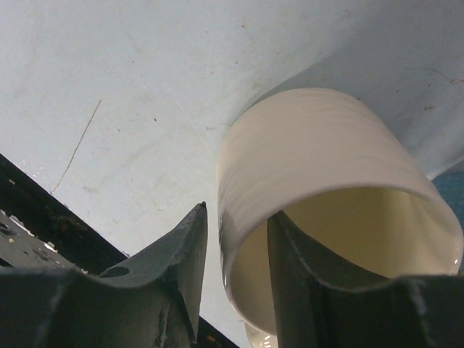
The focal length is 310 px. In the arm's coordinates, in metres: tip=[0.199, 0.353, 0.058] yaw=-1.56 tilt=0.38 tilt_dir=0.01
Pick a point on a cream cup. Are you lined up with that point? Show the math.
Cream cup: pixel (322, 145)
Spot straight below the gripper: (237, 209)
Gap right in the picture ≈ 0.031 m
Gap up in the picture ≈ 0.042 m
Picture right, in the arm's axes = (cos(yaw), sin(yaw)) = (cos(-1.56), sin(-1.56)) = (0.011, -1.000)
Picture up, in the arm's axes = (-sin(yaw), cos(yaw)) = (1.000, 0.011)
Move = gap right × picture right + gap up × picture up = 0.031 × (0.011, -1.000) + 0.042 × (1.000, 0.011) = (0.042, -0.031) m
Goal = tip + move = (0.199, 0.353) + (0.042, -0.031) = (0.241, 0.322) m
Length of the move = √(0.042² + (-0.031)²) = 0.052 m
Lined up (within 0.02 m)? 0.052 ≥ 0.02, so no
